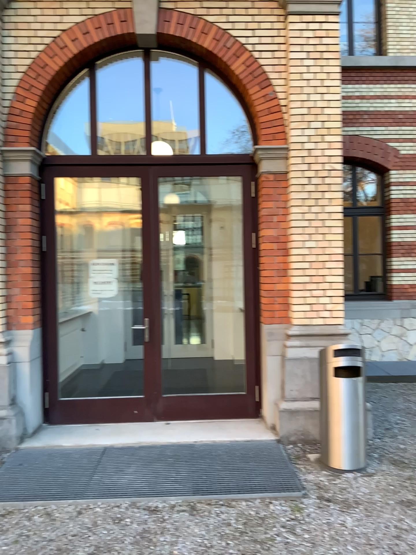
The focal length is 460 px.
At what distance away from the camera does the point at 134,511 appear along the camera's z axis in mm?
3154

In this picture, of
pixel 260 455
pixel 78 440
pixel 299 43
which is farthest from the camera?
pixel 299 43

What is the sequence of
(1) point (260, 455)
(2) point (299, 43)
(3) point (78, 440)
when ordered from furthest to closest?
(2) point (299, 43), (3) point (78, 440), (1) point (260, 455)

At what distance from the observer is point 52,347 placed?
4730mm

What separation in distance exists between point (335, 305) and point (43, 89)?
3655mm

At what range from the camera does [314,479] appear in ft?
11.7

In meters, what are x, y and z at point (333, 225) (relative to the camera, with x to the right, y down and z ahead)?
(1.26, -0.46, 4.57)

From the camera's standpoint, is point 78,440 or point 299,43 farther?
point 299,43

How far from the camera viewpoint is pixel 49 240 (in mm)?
4703

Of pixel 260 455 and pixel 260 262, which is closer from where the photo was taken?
pixel 260 455

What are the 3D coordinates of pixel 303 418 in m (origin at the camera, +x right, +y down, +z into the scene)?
(0.92, 1.40, 4.40)

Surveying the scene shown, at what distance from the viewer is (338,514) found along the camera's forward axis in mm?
3072

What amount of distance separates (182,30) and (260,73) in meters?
0.92

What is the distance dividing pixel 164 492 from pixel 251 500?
0.63 metres

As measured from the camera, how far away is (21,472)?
3689 mm

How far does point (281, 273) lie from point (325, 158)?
1226 millimetres

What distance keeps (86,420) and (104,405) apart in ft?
0.77

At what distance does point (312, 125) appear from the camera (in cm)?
462

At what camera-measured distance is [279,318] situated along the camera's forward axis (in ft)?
15.4

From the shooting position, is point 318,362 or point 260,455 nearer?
point 260,455

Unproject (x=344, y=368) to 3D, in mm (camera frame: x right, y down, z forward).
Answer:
(1163, 822, 3904)

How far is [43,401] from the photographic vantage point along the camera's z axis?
4.75 meters

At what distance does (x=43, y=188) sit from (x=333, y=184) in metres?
2.94
